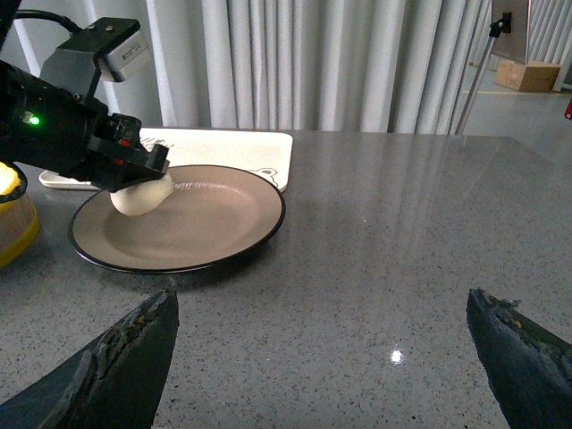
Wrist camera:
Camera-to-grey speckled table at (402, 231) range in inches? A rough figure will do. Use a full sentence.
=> The grey speckled table at (402, 231) is at a depth of 17 inches.
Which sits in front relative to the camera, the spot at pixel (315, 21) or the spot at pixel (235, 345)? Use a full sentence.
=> Comparing how far the spot at pixel (315, 21) and the spot at pixel (235, 345) are from the camera, the nearer is the spot at pixel (235, 345).
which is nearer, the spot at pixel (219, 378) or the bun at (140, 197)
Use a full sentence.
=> Of the spot at pixel (219, 378) and the bun at (140, 197), the one in front from the camera's view is the spot at pixel (219, 378).
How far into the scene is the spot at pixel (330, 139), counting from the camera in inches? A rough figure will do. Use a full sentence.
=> Relative to the camera, the spot at pixel (330, 139) sits at a depth of 30 inches.
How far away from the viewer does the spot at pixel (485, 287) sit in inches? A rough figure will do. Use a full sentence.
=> In this image, the depth of the spot at pixel (485, 287) is roughly 14 inches.
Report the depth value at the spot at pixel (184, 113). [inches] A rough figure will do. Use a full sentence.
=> From the viewpoint of this photo, the spot at pixel (184, 113) is 31 inches away.
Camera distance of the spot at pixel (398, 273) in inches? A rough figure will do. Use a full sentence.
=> The spot at pixel (398, 273) has a depth from the camera of 15 inches.
